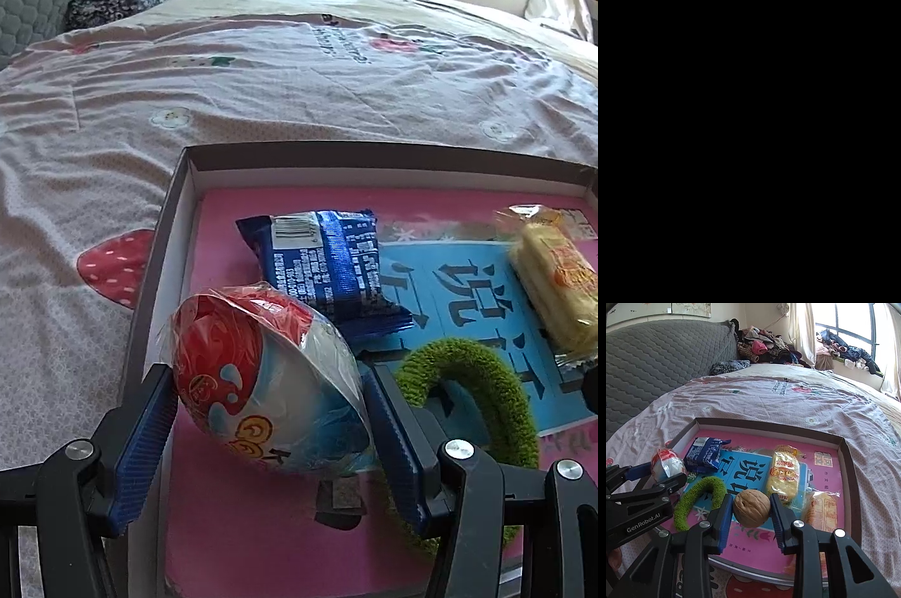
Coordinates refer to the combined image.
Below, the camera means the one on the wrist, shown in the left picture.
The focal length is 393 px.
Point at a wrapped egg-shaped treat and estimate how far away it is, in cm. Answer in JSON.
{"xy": [274, 389], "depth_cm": 9.7}
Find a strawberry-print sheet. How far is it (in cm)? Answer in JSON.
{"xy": [39, 230], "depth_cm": 21.3}
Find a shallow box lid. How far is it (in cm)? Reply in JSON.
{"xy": [381, 157], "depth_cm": 22.5}
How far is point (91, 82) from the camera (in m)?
0.37
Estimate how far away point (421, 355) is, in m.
0.14
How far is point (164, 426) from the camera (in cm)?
10.2
